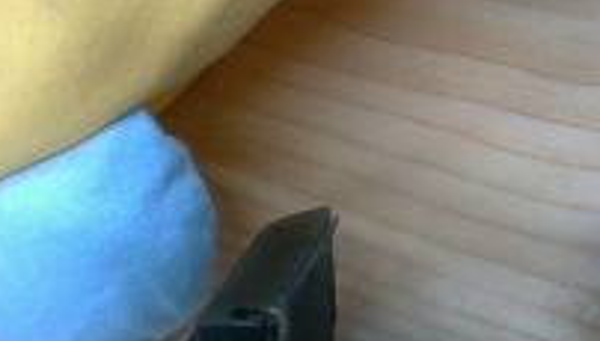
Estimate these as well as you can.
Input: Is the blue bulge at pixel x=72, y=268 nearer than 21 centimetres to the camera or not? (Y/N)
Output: Y
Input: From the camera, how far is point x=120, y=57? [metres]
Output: Maybe 0.093 metres.
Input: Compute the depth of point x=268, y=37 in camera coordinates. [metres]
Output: I'd say 0.151 metres.
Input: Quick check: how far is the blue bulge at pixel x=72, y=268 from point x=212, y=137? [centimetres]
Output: Close to 4.7 centimetres.
